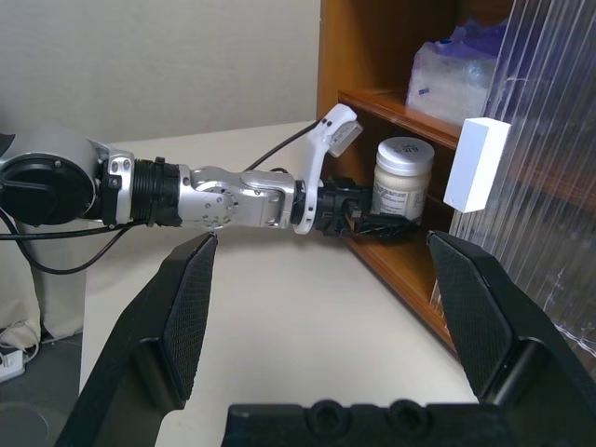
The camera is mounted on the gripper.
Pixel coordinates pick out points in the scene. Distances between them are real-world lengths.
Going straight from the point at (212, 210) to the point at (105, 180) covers 88 millimetres.
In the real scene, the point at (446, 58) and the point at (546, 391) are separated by 272 millimetres, point to point.
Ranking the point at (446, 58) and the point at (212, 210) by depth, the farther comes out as the point at (212, 210).
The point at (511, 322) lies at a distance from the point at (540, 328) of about 5 millimetres.
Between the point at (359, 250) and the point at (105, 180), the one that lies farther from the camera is the point at (359, 250).
